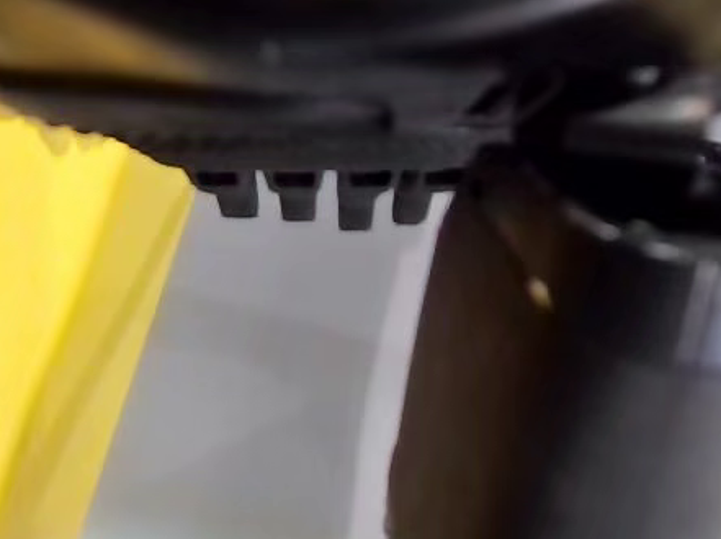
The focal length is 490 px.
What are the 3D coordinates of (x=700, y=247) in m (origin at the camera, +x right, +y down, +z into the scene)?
(0.028, -0.002, 0.042)

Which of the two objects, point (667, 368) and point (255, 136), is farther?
point (255, 136)

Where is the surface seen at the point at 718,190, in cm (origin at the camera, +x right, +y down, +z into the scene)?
(3.6, -0.8, 5.1)

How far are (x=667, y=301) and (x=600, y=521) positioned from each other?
21 mm

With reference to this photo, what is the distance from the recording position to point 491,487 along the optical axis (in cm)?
5.0

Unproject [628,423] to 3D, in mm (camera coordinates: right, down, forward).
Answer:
(23, 13, 44)

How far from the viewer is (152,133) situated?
2.55 inches

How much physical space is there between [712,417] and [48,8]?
0.070 meters

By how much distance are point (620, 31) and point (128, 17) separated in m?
0.047

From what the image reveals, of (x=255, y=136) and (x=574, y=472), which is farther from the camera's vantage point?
(x=255, y=136)

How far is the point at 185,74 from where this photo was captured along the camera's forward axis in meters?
0.049

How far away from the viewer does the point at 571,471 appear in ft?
0.150

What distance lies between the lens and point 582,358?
1.72 inches

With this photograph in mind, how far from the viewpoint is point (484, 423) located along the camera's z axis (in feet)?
0.169

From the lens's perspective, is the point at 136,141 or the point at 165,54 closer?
the point at 165,54

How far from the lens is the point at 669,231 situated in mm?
43

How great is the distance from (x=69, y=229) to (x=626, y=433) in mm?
267

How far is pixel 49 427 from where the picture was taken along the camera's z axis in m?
0.276

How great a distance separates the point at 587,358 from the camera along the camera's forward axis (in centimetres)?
4.4
